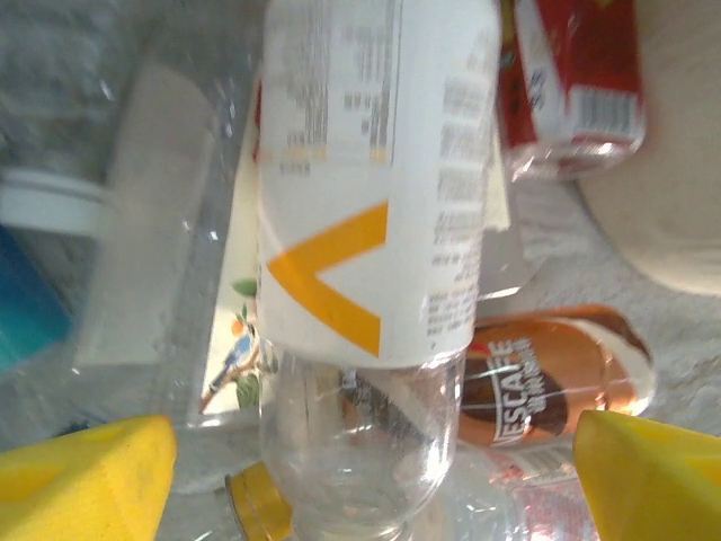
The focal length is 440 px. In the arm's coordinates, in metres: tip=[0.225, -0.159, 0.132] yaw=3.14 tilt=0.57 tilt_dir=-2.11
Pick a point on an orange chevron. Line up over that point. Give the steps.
Orange chevron: pixel (361, 225)
Spot straight below the gripper: (340, 405)
Offset right in the picture ≈ 0.001 m
Offset up in the picture ≈ 0.046 m
Picture right, in the arm's axes = (cos(yaw), sin(yaw)) = (cos(3.14), sin(3.14)) = (-1.000, 0.002)
Picture up, in the arm's axes = (-sin(yaw), cos(yaw)) = (-0.002, -1.000)
Move = offset right × picture right + offset up × picture up = 0.001 × (-1.000, 0.002) + 0.046 × (-0.002, -1.000) = (-0.001, -0.046) m
New position = tip + move = (0.225, -0.159) + (-0.001, -0.046) = (0.224, -0.205) m
Length of the move = √((-0.001)² + (-0.046)²) = 0.046 m
Lined up before the move (within 0.02 m)? 0.046 ≥ 0.02, so no
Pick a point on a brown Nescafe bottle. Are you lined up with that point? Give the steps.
Brown Nescafe bottle: pixel (552, 378)
Spot straight below the gripper: (340, 405)
Offset right in the picture ≈ 0.100 m
Offset up in the picture ≈ -0.007 m (measured parallel to the ground, though from here the point appears above the landing spot)
Picture right, in the arm's axes = (cos(yaw), sin(yaw)) = (cos(3.14), sin(3.14)) = (-1.000, 0.002)
Picture up, in the arm's axes = (-sin(yaw), cos(yaw)) = (-0.002, -1.000)
Move = offset right × picture right + offset up × picture up = 0.100 × (-1.000, 0.002) + (-0.007) × (-0.002, -1.000) = (-0.100, 0.007) m
New position = tip + move = (0.225, -0.159) + (-0.100, 0.007) = (0.125, -0.152) m
Length of the move = √((-0.100)² + 0.007²) = 0.100 m
Lined up (within 0.02 m)? 0.100 ≥ 0.02, so no
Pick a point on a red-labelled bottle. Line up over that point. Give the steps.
Red-labelled bottle: pixel (575, 79)
Spot straight below the gripper: (340, 405)
Offset right in the picture ≈ 0.103 m
Offset up in the picture ≈ 0.114 m
Picture right, in the arm's axes = (cos(yaw), sin(yaw)) = (cos(3.14), sin(3.14)) = (-1.000, 0.002)
Picture up, in the arm's axes = (-sin(yaw), cos(yaw)) = (-0.002, -1.000)
Move = offset right × picture right + offset up × picture up = 0.103 × (-1.000, 0.002) + 0.114 × (-0.002, -1.000) = (-0.103, -0.114) m
New position = tip + move = (0.225, -0.159) + (-0.103, -0.114) = (0.122, -0.273) m
Length of the move = √((-0.103)² + (-0.114)²) = 0.154 m
Lined up before the move (within 0.02 m)? 0.154 ≥ 0.02, so no
